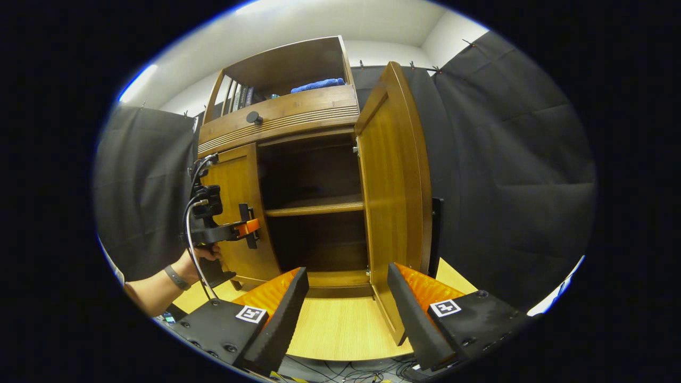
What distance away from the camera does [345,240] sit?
2.766 feet

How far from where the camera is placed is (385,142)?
0.202 m

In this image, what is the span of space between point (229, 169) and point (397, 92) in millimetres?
520

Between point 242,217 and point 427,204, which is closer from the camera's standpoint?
point 427,204

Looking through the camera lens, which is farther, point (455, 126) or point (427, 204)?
point (455, 126)

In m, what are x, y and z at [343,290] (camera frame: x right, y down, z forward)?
(0.007, 0.406, 0.552)

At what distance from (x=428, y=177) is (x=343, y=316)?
523 millimetres

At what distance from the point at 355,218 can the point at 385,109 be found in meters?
0.696

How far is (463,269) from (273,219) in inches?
45.95

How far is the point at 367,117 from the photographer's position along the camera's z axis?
0.812 ft

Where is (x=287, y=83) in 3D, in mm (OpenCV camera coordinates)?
(-313, -740, 740)

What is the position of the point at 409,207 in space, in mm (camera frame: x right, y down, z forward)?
(65, 13, 154)

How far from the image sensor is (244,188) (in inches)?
17.78

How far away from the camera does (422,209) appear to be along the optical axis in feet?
0.411

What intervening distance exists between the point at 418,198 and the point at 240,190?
0.493 metres

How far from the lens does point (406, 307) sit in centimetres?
7.9

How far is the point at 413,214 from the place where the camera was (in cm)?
14.4

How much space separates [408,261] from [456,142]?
1.029 meters

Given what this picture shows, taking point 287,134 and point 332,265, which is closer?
point 287,134

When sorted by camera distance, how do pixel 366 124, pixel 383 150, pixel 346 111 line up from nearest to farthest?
pixel 383 150 → pixel 366 124 → pixel 346 111

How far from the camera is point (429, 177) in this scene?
0.123 metres

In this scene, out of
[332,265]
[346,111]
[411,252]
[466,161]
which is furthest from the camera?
[466,161]

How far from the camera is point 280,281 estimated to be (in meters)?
0.113
